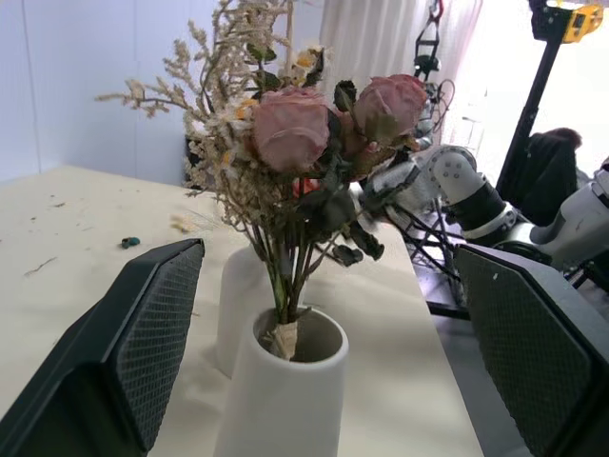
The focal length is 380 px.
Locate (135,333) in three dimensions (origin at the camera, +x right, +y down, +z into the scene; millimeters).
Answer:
(-29, 18, 63)

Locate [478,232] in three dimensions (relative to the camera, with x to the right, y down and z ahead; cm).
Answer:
(21.0, 0.3, 45.2)

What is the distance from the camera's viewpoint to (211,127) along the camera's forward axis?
0.612 ft

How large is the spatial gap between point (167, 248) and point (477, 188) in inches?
16.67

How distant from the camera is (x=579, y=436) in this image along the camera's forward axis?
0.062 metres

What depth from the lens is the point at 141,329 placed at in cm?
6.5

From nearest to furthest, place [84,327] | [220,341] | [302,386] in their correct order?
[84,327], [302,386], [220,341]

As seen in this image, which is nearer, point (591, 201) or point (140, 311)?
point (140, 311)

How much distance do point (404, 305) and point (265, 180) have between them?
36.0 centimetres

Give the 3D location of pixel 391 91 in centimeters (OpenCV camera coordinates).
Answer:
(4.5, -7.1, 19.2)

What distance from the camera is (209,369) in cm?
34.0

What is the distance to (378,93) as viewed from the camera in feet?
0.631

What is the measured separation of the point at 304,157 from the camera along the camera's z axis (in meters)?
0.181

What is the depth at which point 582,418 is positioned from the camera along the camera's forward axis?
0.061 metres

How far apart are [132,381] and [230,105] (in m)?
0.156

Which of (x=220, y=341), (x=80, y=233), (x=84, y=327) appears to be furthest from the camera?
(x=80, y=233)

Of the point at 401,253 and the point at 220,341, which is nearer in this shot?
the point at 220,341

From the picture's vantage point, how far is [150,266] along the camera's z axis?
0.077 m

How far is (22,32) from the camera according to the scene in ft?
2.242

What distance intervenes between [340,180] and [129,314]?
146mm

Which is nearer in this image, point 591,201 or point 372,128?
point 372,128

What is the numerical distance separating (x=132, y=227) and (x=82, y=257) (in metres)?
0.117

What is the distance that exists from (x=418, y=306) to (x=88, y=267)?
424 millimetres
